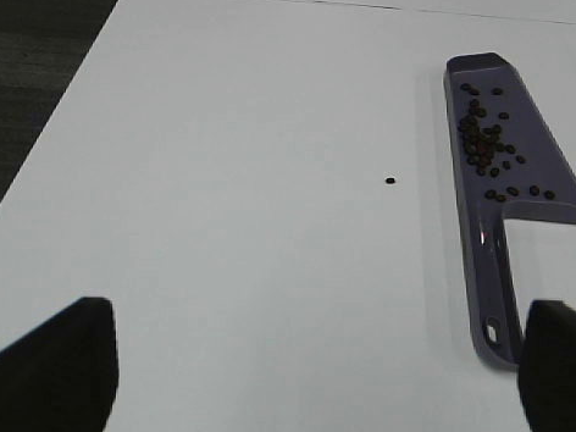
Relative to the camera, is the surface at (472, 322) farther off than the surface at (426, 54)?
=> no
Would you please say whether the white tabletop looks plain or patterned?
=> Plain, with no pattern
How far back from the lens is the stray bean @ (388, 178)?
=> about 498mm
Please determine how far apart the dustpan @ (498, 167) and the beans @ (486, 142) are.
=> about 31mm
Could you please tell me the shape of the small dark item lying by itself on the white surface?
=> It is a small oval.
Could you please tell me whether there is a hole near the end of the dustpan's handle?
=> Yes, there is.
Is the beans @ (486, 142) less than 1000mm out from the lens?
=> yes
